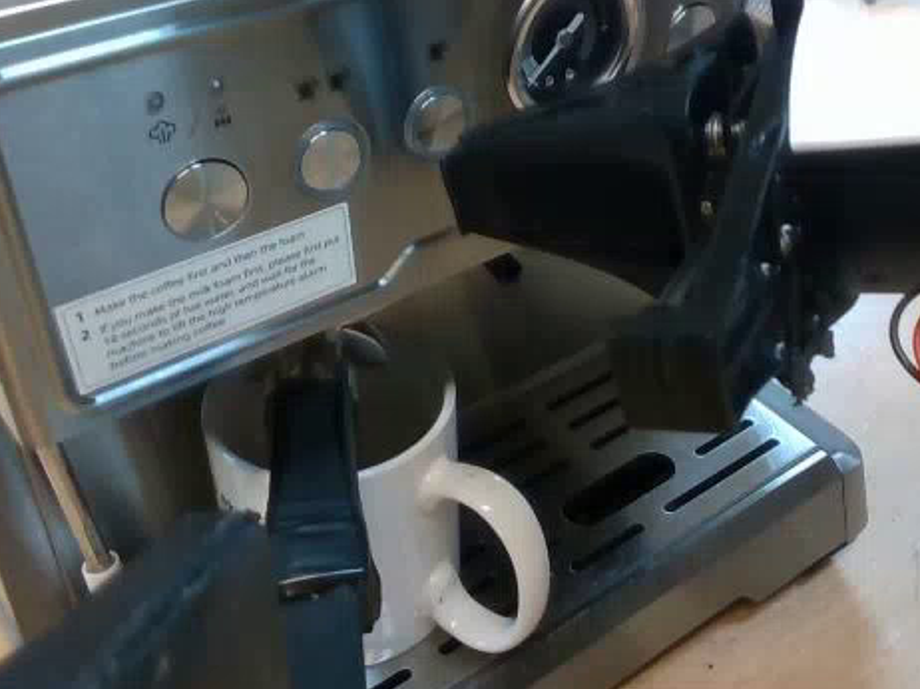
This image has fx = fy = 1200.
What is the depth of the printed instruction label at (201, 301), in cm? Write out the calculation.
Physical size ≈ 6.8 cm
Opposite edges: (66, 352), (351, 245)
Apparent size = sqrt((351 - 66)^2 + (352 - 245)^2) = 304 px
Depth = focal length * physical size / apparent size = 1200 * 6.8 / 304 = 26.8 cm
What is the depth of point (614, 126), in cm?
24.3
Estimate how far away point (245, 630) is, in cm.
10.8
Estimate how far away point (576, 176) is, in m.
0.251
